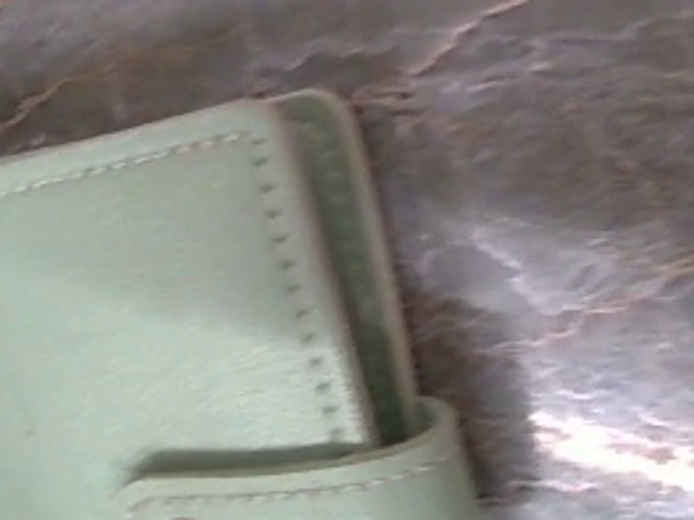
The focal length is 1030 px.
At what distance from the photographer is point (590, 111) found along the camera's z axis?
4.52 inches

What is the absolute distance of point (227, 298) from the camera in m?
0.12

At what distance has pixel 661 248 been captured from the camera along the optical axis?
0.12 m

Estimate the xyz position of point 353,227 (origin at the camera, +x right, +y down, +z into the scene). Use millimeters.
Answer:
(1, -4, 123)

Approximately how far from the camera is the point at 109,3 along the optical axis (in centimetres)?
13.8

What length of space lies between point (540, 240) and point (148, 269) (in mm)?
46

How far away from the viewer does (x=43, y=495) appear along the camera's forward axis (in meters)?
0.14

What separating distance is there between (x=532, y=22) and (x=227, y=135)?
36 mm

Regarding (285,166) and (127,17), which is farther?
(127,17)

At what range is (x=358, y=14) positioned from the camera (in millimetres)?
123

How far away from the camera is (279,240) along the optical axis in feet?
0.38

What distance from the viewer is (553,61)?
115mm

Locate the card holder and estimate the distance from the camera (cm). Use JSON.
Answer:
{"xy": [143, 337], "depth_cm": 12.5}

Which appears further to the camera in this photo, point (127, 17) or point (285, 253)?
point (127, 17)

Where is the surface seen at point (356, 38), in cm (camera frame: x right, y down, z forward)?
(0.1, -2.7, 12.4)

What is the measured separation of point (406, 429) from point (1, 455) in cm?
5.8
